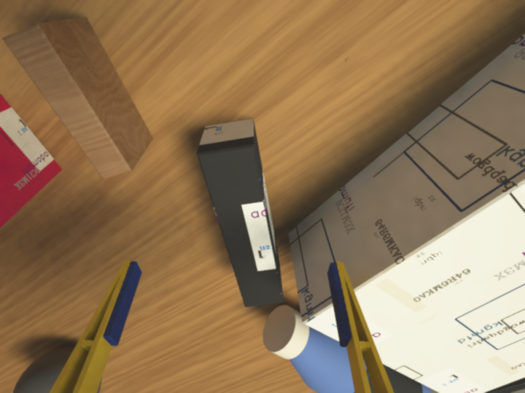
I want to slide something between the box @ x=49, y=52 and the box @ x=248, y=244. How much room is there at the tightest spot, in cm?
2.6
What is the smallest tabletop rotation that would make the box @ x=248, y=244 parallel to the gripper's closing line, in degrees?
81
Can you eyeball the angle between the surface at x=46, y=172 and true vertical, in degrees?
0
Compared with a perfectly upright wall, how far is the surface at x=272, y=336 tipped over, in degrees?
0
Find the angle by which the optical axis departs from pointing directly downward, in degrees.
35
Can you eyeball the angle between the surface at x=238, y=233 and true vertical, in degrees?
90
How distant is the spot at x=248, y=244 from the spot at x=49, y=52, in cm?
10.4
